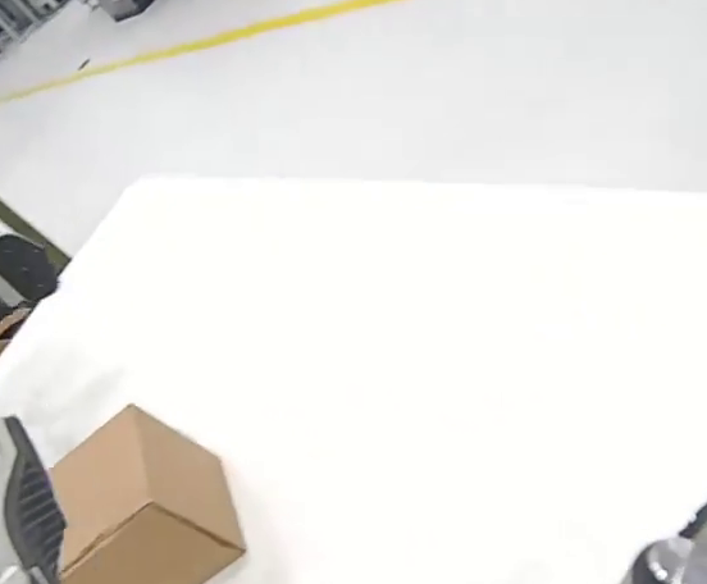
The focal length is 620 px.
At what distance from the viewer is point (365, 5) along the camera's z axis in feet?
7.875

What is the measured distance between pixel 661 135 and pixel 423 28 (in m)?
1.054

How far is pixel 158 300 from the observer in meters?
0.590

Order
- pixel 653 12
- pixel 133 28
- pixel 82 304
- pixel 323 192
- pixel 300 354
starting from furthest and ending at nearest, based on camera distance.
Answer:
pixel 133 28
pixel 653 12
pixel 82 304
pixel 323 192
pixel 300 354

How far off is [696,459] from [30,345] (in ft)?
2.217

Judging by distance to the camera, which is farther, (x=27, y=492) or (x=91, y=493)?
(x=91, y=493)

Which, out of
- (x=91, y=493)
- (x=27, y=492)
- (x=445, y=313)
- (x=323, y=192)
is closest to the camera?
(x=27, y=492)

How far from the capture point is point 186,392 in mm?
482

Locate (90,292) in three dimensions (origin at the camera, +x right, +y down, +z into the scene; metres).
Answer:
(-0.295, -0.002, 0.681)

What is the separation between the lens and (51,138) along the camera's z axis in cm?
326.9

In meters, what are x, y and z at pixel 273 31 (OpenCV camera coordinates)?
(-0.347, -1.098, 2.686)

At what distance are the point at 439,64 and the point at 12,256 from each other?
64.17 inches

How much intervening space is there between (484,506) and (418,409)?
77mm

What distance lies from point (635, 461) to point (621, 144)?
46.50 inches

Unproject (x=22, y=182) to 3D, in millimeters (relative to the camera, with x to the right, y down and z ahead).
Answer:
(-1666, -557, 3110)

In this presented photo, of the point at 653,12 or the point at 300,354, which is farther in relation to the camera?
the point at 653,12

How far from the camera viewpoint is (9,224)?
95.2cm

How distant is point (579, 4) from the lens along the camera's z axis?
67.48 inches

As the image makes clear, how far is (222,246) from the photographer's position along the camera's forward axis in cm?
59.1

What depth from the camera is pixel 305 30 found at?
254.4 cm

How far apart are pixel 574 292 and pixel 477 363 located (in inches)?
2.67

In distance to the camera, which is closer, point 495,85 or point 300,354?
point 300,354

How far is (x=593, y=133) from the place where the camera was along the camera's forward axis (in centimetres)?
136.1
